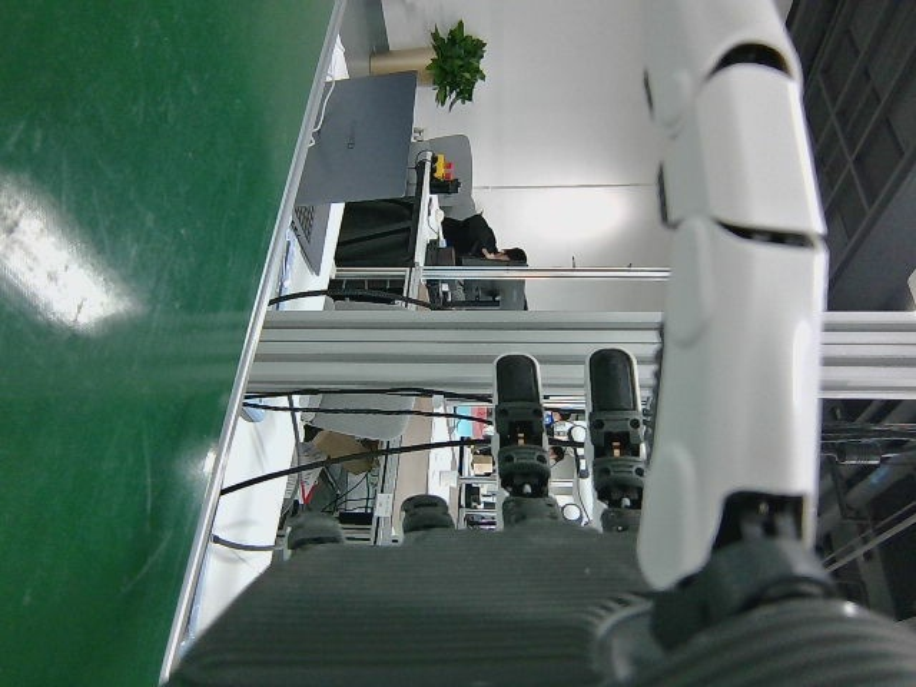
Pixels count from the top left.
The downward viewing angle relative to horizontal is 5°.
